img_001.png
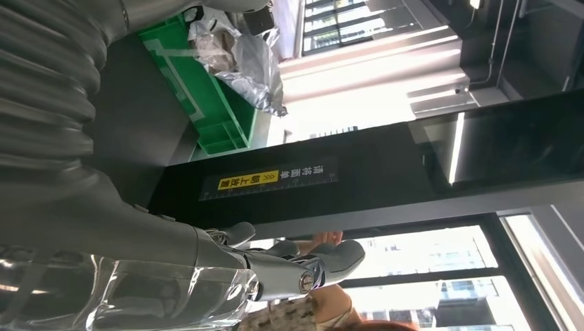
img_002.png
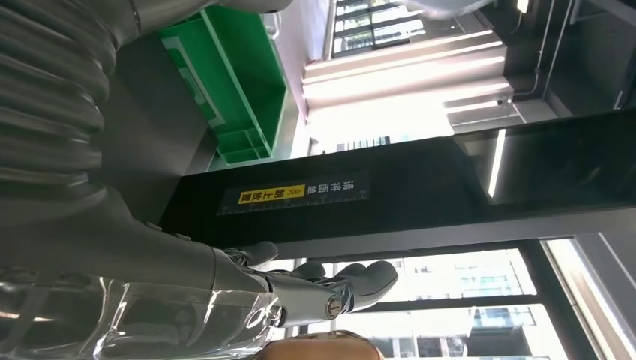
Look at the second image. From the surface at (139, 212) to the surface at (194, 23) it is 278 millimeters.
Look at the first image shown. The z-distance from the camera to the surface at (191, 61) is 533 millimeters.
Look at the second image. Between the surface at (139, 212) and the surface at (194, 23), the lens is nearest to the surface at (139, 212).
